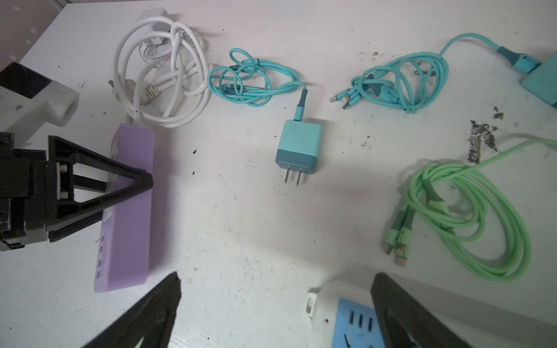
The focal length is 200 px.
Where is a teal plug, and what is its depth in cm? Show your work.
Pixel: (298, 148)
Endpoints: (282, 132), (320, 141)
Size in pixels = √((320 − 282)² + (141 − 132)²) = 39 px
Actual size ≈ 4.1 cm
Distance from the camera = focal length × actual size / size in pixels = 200 × 4.1 / 39 = 21.0 cm
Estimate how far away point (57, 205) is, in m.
0.14
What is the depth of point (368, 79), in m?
0.20
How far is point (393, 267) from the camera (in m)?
0.17
